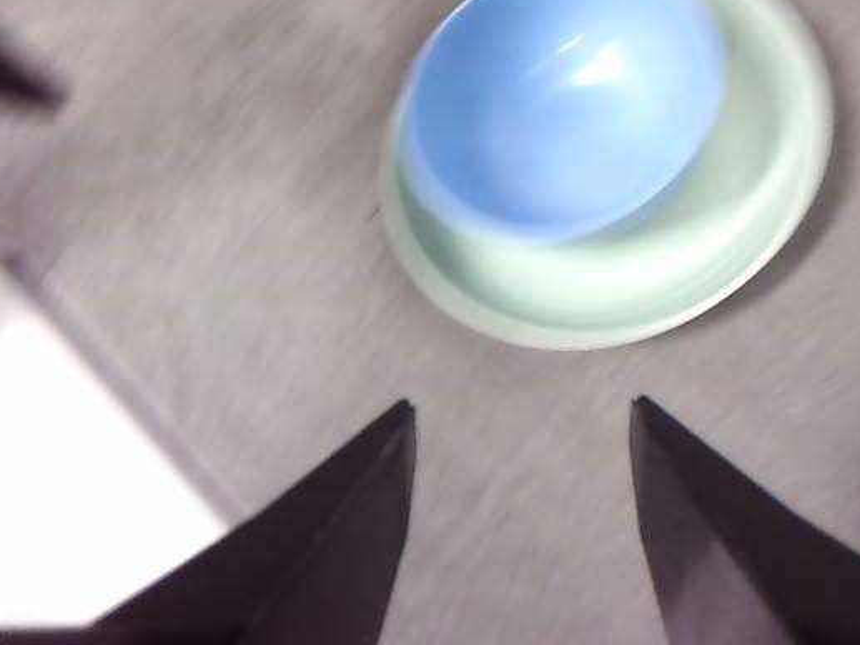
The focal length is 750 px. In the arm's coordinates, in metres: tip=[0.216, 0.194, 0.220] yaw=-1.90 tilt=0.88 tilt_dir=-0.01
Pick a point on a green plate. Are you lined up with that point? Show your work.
Green plate: pixel (629, 283)
Spot straight below the gripper: (697, 528)
Error right in the image: about -0.018 m
Error up in the image: about 0.099 m
Image right, in the arm's axes = (cos(yaw), sin(yaw)) = (cos(-1.90), sin(-1.90)) = (-0.323, -0.946)
Image up, in the arm's axes = (-sin(yaw), cos(yaw)) = (0.946, -0.323)
Move = error right * image right + error up * image up = -0.018 * (-0.323, -0.946) + 0.099 * (0.946, -0.323) = (0.099, -0.015) m
Goal = tip + move = (0.216, 0.194) + (0.099, -0.015) = (0.315, 0.179) m
Distance to move = sqrt(0.099^2 + (-0.015)^2) = 0.100 m
Lined up (within 0.02 m)? 0.100 >= 0.02, so no
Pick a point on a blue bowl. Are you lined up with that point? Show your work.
Blue bowl: pixel (563, 95)
Spot straight below the gripper: (697, 528)
Error right in the image: about -0.042 m
Error up in the image: about 0.198 m
Image right, in the arm's axes = (cos(yaw), sin(yaw)) = (cos(-1.90), sin(-1.90)) = (-0.323, -0.946)
Image up, in the arm's axes = (-sin(yaw), cos(yaw)) = (0.946, -0.323)
Move = error right * image right + error up * image up = -0.042 * (-0.323, -0.946) + 0.198 * (0.946, -0.323) = (0.201, -0.024) m
Goal = tip + move = (0.216, 0.194) + (0.201, -0.024) = (0.417, 0.170) m
Distance to move = sqrt(0.201^2 + (-0.024)^2) = 0.202 m
Lined up (within 0.02 m)? 0.202 >= 0.02, so no
